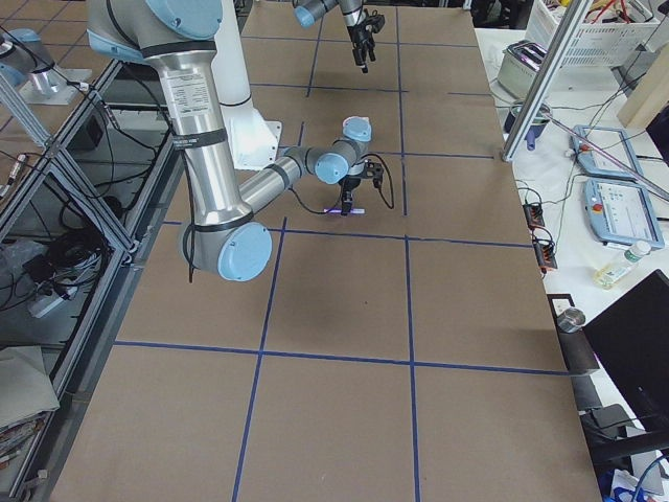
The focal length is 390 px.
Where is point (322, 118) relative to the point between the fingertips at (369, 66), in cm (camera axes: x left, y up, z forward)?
18.8, -18.6, 6.3
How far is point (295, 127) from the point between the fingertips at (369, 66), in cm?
37.6
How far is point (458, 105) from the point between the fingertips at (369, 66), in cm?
41.9
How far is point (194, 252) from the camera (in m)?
0.75
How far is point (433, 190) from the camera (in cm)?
135.8
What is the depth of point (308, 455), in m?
0.89
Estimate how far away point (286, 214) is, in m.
1.30
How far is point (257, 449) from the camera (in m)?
0.89
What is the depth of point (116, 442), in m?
0.90
